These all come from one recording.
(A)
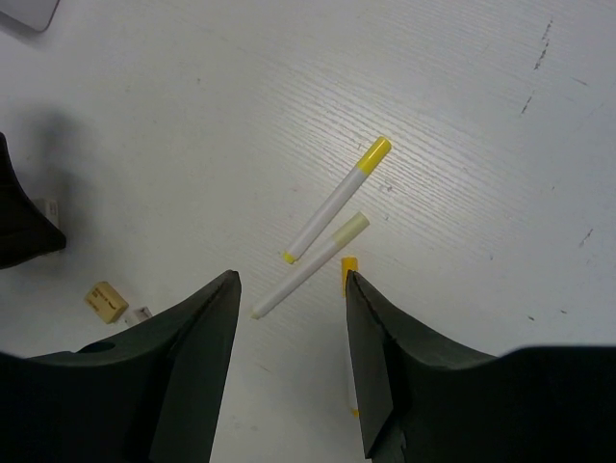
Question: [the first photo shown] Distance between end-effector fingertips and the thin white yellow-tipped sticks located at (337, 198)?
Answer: 0.158 meters.

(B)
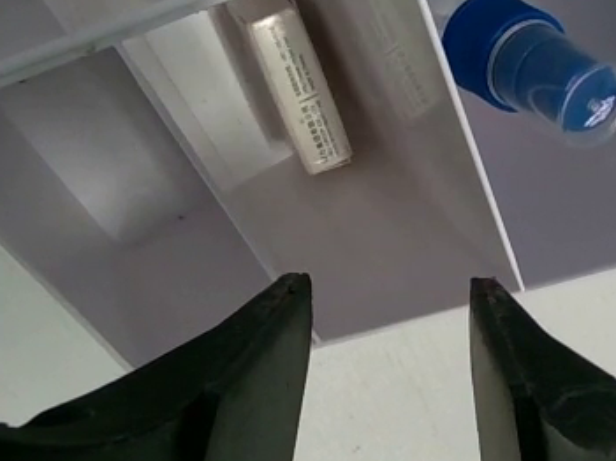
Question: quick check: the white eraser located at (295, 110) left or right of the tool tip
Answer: Left.

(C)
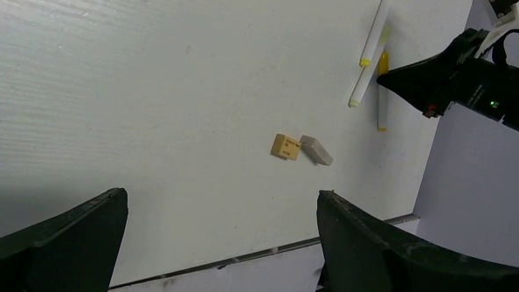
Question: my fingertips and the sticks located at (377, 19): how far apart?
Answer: 0.410 meters.

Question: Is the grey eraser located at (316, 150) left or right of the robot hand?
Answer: Right.

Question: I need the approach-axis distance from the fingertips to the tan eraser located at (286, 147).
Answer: 0.164 meters.

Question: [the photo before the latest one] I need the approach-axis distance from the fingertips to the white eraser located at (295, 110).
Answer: 0.076 meters.

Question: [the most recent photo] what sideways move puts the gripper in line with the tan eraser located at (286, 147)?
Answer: Right 0.062 meters.

